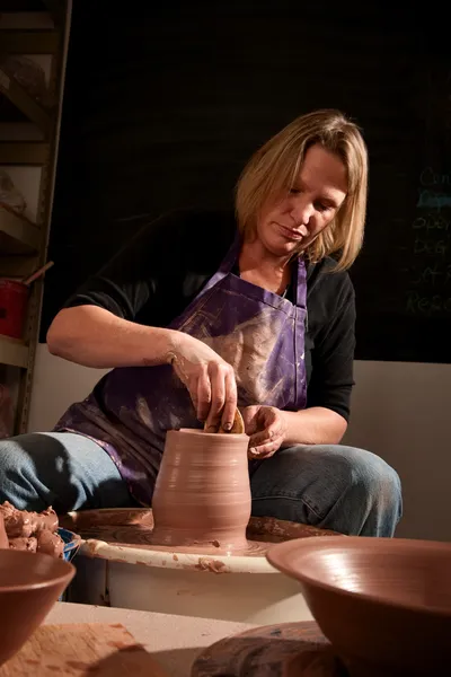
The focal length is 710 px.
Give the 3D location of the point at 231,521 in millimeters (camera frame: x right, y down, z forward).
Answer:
(11, 321, 1241)

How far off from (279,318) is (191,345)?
386 mm

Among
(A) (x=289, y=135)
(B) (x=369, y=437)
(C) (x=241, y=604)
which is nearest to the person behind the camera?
(C) (x=241, y=604)

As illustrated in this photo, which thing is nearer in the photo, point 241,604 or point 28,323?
point 241,604

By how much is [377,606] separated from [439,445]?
2259 mm

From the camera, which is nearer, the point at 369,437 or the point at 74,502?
the point at 74,502

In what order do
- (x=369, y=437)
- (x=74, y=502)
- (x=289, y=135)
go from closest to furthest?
1. (x=74, y=502)
2. (x=289, y=135)
3. (x=369, y=437)

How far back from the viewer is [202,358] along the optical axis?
1.34m

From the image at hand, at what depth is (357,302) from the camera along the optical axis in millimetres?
2688

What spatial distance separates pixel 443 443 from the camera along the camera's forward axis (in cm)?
261

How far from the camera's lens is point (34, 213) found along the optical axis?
2.92 m

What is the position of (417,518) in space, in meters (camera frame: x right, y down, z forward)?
(0.71, 0.67, 2.62)

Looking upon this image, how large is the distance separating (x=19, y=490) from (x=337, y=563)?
91cm

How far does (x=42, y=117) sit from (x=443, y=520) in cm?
220

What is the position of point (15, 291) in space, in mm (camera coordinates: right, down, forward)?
(-809, -180, 2721)

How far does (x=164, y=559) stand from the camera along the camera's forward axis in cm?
110

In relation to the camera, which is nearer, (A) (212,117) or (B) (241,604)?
(B) (241,604)

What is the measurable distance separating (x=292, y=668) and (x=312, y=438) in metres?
1.13

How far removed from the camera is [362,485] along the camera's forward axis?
142cm

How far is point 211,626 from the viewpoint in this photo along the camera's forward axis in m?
0.71

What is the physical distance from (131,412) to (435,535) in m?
1.51

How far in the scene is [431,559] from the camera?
0.64 meters

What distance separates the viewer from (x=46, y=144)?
290 cm
